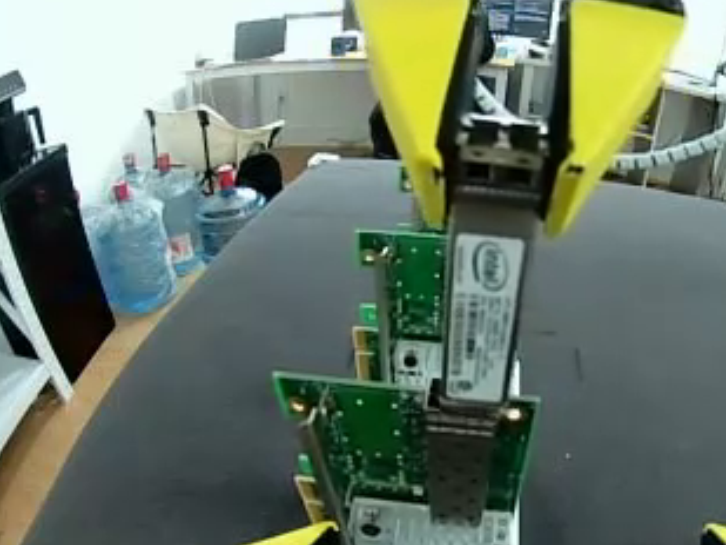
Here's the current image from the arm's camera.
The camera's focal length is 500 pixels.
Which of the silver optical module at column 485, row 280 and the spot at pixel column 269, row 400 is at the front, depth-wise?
silver optical module at column 485, row 280
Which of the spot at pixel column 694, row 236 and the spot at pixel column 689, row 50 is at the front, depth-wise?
spot at pixel column 694, row 236
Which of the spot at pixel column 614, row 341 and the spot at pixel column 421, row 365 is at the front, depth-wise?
spot at pixel column 421, row 365
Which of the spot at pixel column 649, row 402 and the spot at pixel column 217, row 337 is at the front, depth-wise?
spot at pixel column 649, row 402
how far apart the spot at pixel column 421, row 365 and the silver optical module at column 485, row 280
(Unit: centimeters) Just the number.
11
